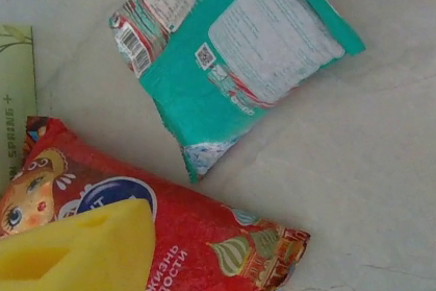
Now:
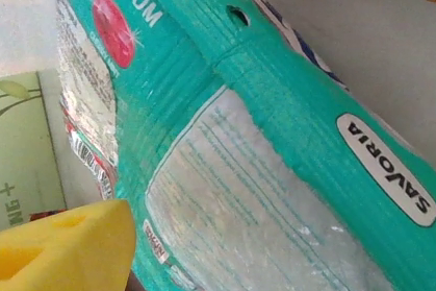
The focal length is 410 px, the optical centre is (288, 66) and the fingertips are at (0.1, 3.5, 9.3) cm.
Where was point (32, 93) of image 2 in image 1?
[27, 39]
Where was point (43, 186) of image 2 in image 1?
[27, 105]
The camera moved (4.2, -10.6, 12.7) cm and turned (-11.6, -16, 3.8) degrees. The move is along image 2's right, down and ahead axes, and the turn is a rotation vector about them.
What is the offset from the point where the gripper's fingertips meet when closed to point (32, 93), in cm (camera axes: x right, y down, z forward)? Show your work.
Same point in image 1: (27, 39)
Lens distortion: small
With the camera's turn undone = (27, 39) rotated by (11.6, 16, -3.8) degrees = (158, -26)
Disparity in x = 158 - 32 = 126 px
Pixels from centre = 158 - 288 = -130 px
Depth = (focal length * move right - pixels from centre * move ahead) / disparity = (410 * 4.2 - (-130) * 12.7) / 126 = (1722 - (-1651)) / 126 = 3373 / 126 = 26.8 cm
Right of the camera = (x - centre x) * depth / focal length = (32 - 288) * 26.8 / 410 = -16.7 cm
Down from the camera = (y - centre y) * depth / focal length = (93 - 66) * 26.8 / 410 = 1.8 cm
From the fingertips = (right, down, depth) - fingertips = (-16.7, 1.8, 26.8) - (0.1, 3.5, 9.3) = (-16.8, -1.7, 17.5) cm
Between the fingers? no
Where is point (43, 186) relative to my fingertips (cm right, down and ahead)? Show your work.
Same point in image 1: (27, 105)
Lens distortion: small
With the camera's turn undone = (27, 105) rotated by (11.6, 16, -3.8) degrees = (167, 33)
Disparity in y = 33 - 186 = -153 px
Pixels from centre = 33 - 66 = -33 px
Depth = (focal length * move down - pixels from centre * move ahead) / disparity = (410 * (-10.6) - (-33) * 12.7) / (-153) = (-4346 - (-419.1)) / (-153) = -3926.9 / (-153) = 25.7 cm
Right of the camera ~ -15.6 cm
Down from the camera ~ 7.6 cm
From the fingertips = (right, down, depth) - fingertips = (-15.6, 7.6, 25.7) - (0.1, 3.5, 9.3) = (-15.7, 4.1, 16.4) cm
Between the fingers? no
